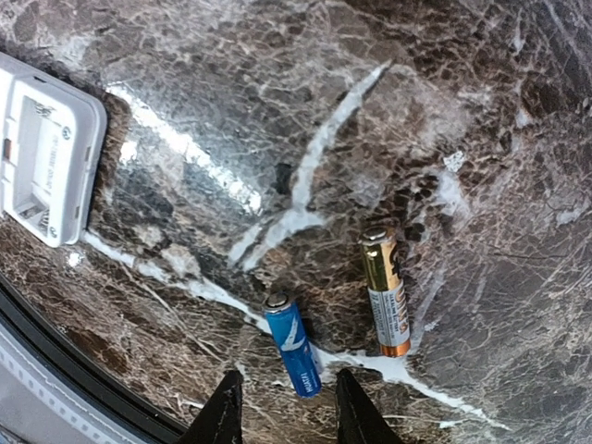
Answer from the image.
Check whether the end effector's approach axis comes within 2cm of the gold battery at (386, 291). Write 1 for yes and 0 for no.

0

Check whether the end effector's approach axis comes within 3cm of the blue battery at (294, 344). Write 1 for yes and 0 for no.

1

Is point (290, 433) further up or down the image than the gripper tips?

down

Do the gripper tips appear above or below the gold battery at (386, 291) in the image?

below

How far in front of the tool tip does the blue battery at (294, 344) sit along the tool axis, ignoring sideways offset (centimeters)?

0.8cm

